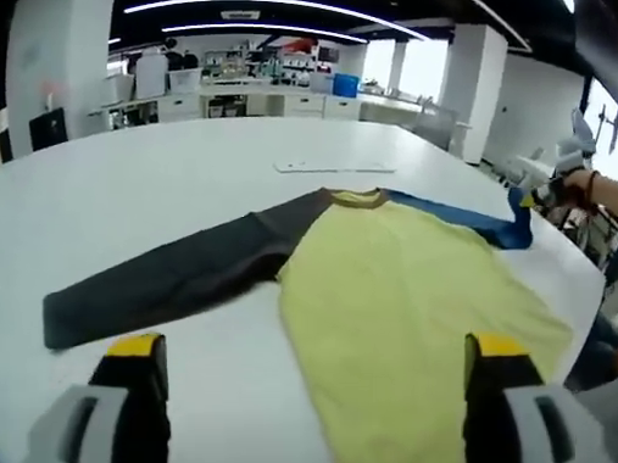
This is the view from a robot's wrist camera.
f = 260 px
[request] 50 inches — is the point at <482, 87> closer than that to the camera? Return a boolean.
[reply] False
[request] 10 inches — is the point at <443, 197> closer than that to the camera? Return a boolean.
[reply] False
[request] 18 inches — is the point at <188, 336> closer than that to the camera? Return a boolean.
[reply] True
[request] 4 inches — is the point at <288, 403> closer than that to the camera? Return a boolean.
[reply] False
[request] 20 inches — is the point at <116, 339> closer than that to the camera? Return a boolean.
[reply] True
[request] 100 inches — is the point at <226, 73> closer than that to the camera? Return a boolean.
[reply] False
